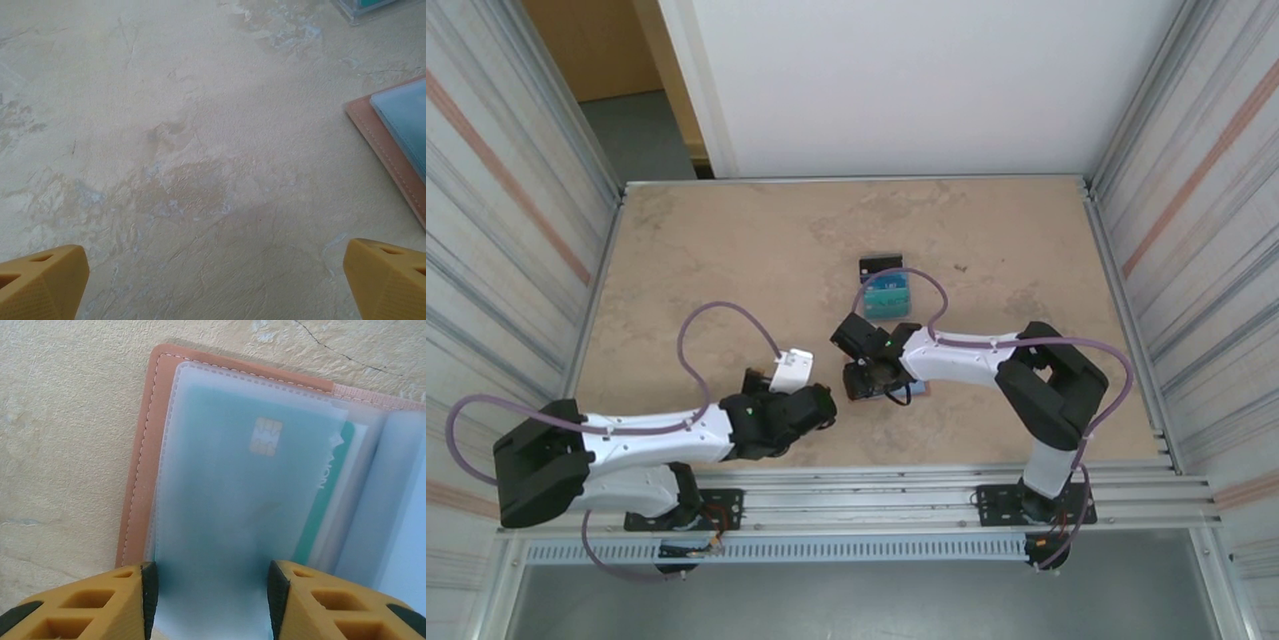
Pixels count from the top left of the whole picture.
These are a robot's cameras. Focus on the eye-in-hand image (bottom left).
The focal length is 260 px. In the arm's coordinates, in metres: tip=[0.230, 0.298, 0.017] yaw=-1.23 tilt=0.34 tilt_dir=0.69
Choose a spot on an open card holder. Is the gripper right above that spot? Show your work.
Open card holder: at (142, 452)
Going straight down, the gripper lands at: (213, 570)
Offset right in the image: about -0.026 m
Offset up in the image: about 0.042 m
Image right, in the arm's axes = (cos(yaw), sin(yaw)) = (cos(-1.23), sin(-1.23)) = (0.334, -0.942)
Image up, in the arm's axes = (-sin(yaw), cos(yaw)) = (0.942, 0.334)
Move = offset right * image right + offset up * image up = -0.026 * (0.334, -0.942) + 0.042 * (0.942, 0.334) = (0.031, 0.039) m
Target = tip + move = (0.230, 0.298) + (0.031, 0.039) = (0.261, 0.337) m
Length of the move = sqrt(0.031^2 + 0.039^2) = 0.050 m
Lined up (within 0.02 m)? 0.050 >= 0.02, so no
